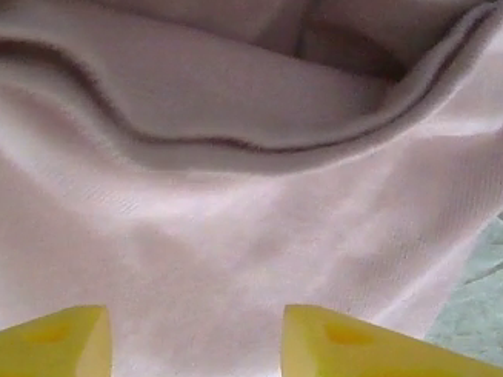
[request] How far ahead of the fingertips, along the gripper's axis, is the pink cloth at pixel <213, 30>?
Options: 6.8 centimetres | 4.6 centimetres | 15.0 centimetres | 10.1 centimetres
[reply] 6.8 centimetres
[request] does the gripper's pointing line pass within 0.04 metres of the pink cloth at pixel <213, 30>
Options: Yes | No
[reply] Yes
